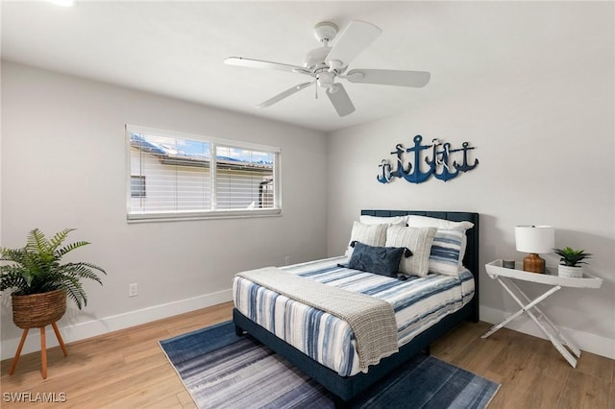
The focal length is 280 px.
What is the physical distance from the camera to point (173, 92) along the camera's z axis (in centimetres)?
303

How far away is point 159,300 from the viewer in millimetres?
3133

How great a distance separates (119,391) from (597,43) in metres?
4.27

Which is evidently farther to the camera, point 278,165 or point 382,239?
point 278,165

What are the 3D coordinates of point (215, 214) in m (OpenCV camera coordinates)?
(-1.15, 0.13, 3.54)

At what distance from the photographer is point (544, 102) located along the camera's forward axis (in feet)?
8.57

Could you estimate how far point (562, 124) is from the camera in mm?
2537

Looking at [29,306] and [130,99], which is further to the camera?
[130,99]

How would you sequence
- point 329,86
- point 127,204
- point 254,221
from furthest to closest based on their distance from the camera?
point 254,221 → point 127,204 → point 329,86

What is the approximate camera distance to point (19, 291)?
2133 millimetres

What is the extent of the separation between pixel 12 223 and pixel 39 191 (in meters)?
0.32

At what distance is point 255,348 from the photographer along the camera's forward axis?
8.23ft

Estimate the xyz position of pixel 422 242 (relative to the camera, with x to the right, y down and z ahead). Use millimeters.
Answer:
(1112, 368, 2746)

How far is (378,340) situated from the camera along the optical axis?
177cm

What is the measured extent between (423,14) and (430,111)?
5.84ft

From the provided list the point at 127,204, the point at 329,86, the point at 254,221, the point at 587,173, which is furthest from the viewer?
the point at 254,221

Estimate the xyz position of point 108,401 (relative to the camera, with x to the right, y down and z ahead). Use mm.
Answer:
(-1303, 1290, 1853)

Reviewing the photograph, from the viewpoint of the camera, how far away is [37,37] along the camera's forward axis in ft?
6.63

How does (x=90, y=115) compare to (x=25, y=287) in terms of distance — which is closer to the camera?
(x=25, y=287)

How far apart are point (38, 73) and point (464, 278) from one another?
432cm

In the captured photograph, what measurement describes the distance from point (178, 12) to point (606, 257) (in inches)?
146

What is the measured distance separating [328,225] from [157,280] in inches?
104

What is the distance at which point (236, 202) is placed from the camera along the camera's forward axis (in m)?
3.79
